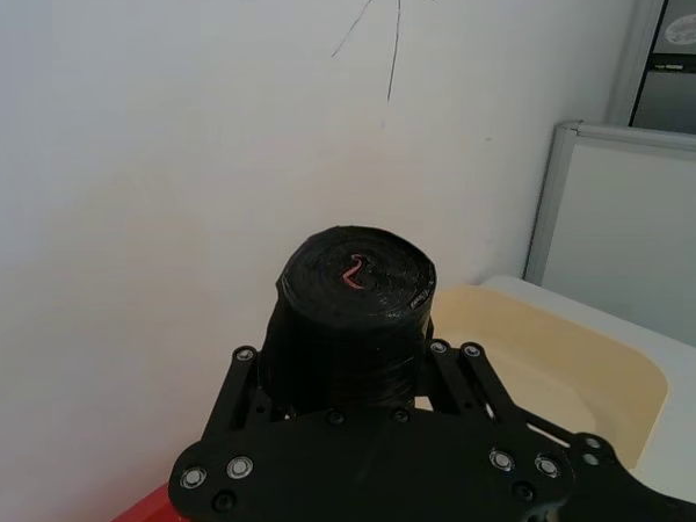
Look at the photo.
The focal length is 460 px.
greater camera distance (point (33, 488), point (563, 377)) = point (563, 377)
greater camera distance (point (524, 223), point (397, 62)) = point (524, 223)
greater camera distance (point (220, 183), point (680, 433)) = point (680, 433)
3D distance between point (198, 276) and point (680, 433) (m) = 0.59
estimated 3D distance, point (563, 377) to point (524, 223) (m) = 0.41
